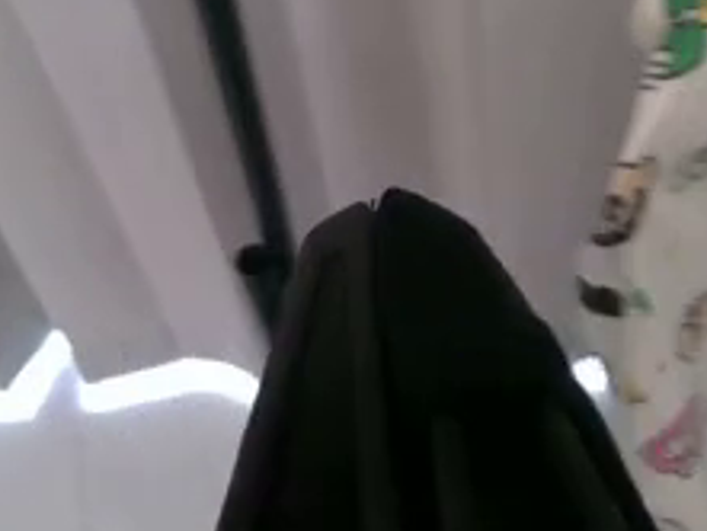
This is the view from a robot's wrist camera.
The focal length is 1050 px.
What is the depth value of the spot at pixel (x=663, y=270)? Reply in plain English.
423 mm or so.

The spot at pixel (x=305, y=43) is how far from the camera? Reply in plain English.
Somewhere near 1126 mm.

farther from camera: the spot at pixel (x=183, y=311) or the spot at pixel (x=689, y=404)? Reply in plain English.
Looks like the spot at pixel (x=183, y=311).

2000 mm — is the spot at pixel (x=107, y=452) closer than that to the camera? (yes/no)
Yes

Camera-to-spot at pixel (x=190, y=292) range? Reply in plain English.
Around 1421 mm.

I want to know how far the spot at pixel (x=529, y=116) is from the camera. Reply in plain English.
Roughly 1149 mm from the viewpoint.

